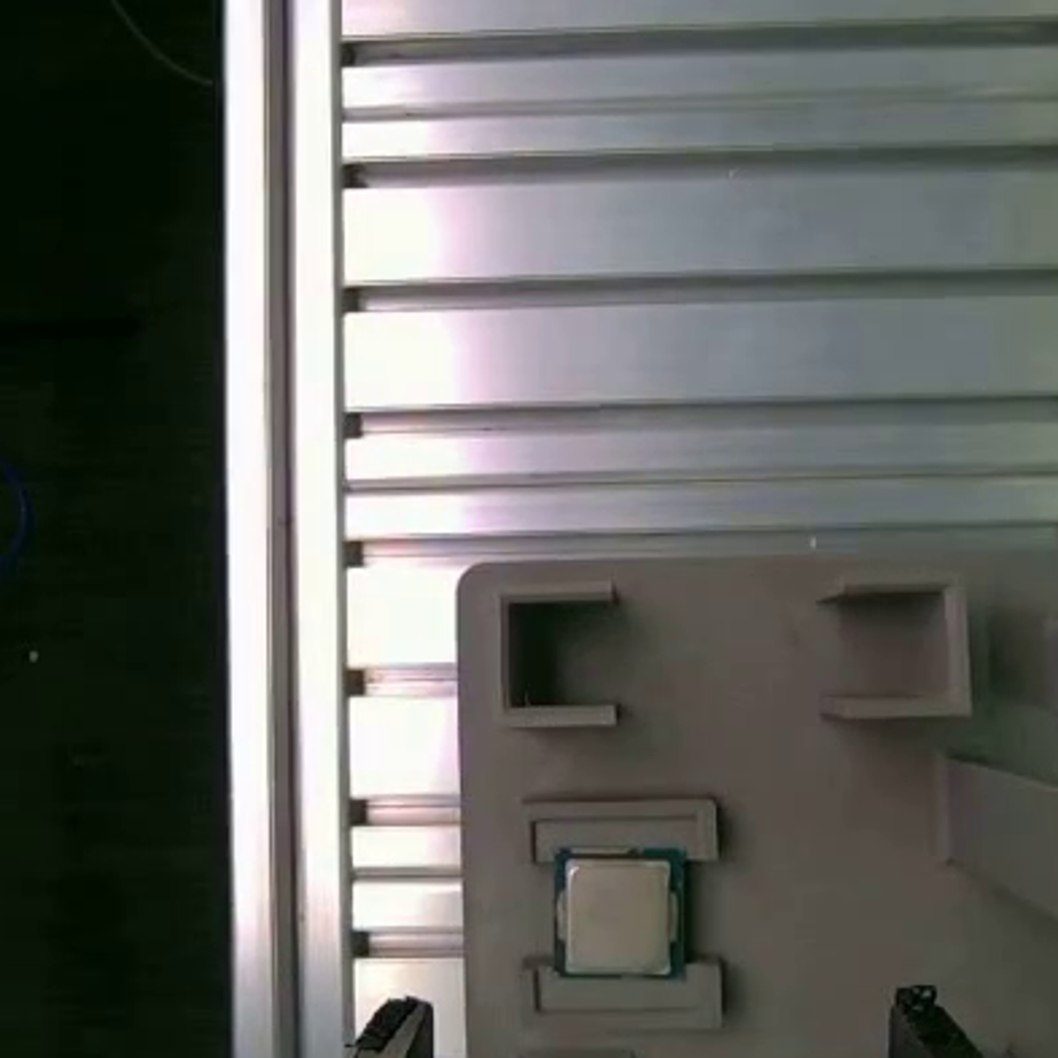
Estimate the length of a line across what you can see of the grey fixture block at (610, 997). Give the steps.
True size: about 5.6 cm
Edges: (526, 997), (720, 997)
Size in pixels = 720 - 526 = 194 px
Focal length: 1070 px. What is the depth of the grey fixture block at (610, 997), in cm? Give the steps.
Depth = focal length * true size / size in pixels = 1070 * 5.6 / 194 = 30.9 cm
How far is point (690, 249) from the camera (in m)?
0.332
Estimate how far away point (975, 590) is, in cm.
32.0
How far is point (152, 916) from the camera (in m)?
1.173
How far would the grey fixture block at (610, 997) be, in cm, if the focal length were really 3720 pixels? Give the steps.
Depth = focal length * true size / size in pixels = 3720 * 5.6 / 194 = 107.4 cm
